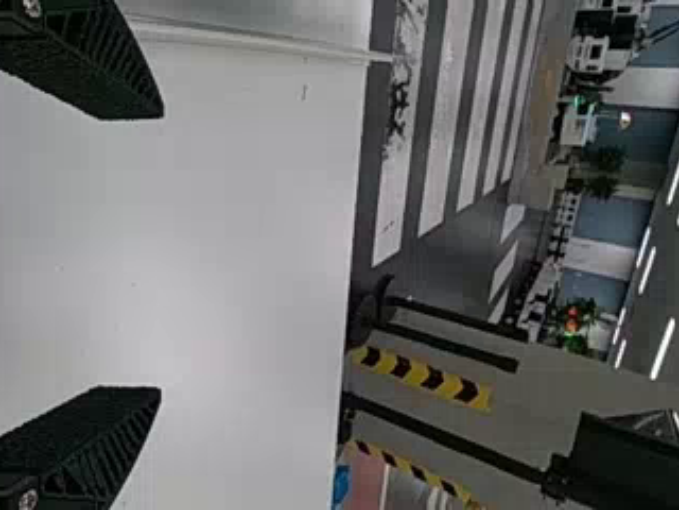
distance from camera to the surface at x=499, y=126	480.2 centimetres
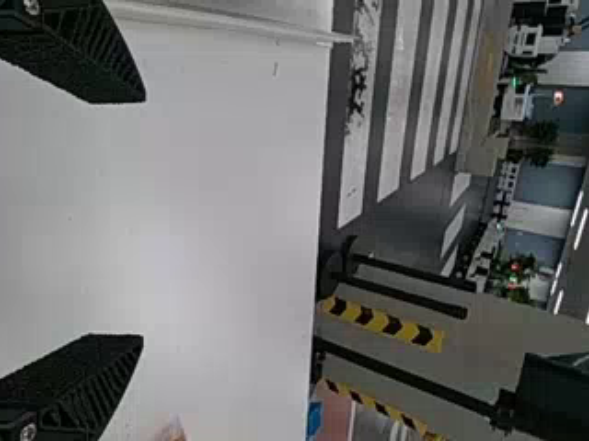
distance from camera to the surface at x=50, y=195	28.7 centimetres
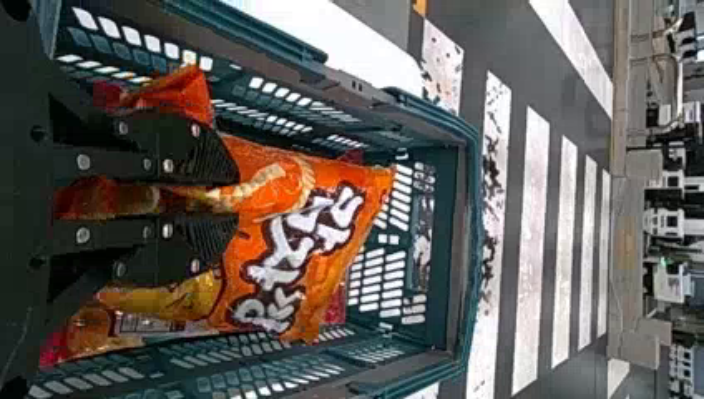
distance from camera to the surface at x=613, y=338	517.4 centimetres
